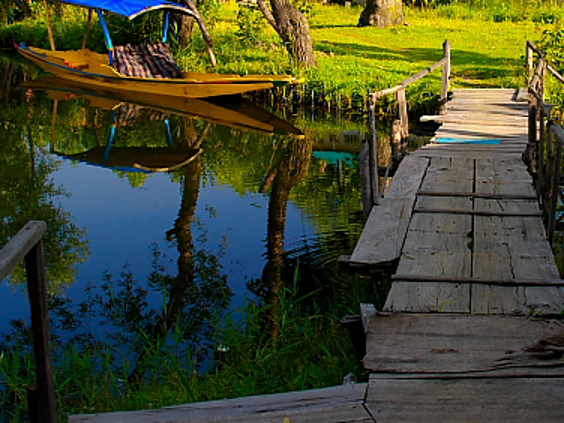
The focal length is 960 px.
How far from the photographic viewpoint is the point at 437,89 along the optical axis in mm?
14161

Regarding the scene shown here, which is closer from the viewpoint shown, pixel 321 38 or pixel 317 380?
pixel 317 380

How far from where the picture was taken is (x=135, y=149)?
1376 centimetres

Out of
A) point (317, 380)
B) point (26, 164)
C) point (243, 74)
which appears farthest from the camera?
point (243, 74)

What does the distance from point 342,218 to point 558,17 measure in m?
11.5

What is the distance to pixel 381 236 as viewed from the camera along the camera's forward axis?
6342 millimetres

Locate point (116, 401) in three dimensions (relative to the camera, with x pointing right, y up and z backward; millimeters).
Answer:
(-858, -994, -5348)

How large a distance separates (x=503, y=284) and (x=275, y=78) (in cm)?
982

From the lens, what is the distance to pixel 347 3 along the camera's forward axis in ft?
83.9

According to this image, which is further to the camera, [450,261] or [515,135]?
[515,135]

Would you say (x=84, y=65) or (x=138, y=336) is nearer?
(x=138, y=336)

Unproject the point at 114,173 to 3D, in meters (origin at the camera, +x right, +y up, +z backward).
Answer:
(-2.05, 0.49, -12.40)

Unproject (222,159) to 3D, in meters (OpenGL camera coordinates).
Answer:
(-0.75, 0.68, -12.68)

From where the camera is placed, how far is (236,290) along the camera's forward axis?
25.7ft

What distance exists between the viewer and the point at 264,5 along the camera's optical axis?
55.4ft

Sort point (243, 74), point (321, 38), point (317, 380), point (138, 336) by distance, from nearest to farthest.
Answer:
point (317, 380) → point (138, 336) → point (243, 74) → point (321, 38)

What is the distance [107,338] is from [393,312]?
265cm

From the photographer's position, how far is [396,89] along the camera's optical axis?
9.77 m

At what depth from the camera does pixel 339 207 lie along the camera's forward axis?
1001 centimetres

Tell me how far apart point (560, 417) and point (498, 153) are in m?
6.21

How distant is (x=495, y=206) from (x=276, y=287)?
186 centimetres

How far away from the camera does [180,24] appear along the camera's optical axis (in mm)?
18371

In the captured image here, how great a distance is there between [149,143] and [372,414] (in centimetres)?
1072
